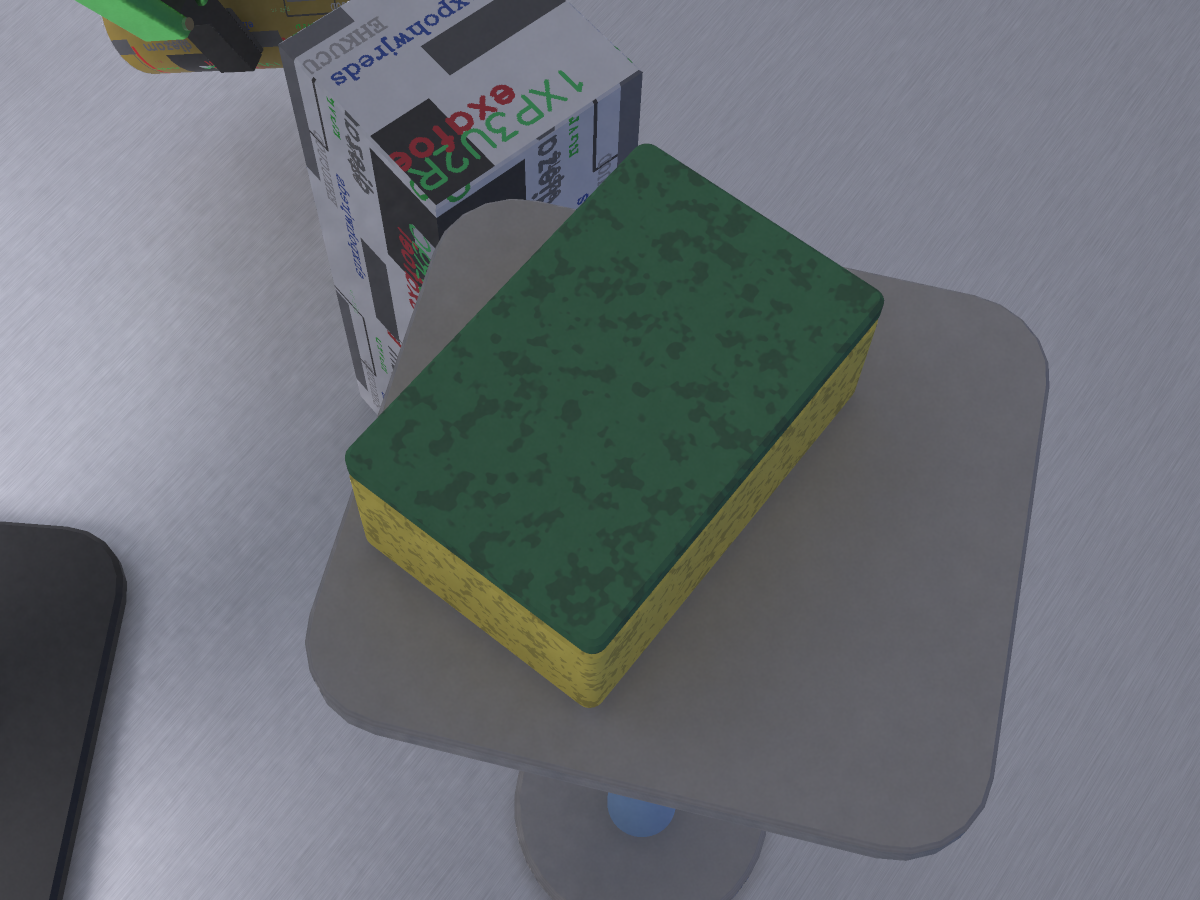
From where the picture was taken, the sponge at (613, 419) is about 30.6 cm away.
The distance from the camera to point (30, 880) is 55.5 cm.
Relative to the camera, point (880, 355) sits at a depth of 35.7 cm.
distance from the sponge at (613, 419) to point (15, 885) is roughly 35.1 cm
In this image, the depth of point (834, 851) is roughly 57.4 cm.
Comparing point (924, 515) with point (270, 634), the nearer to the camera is point (924, 515).
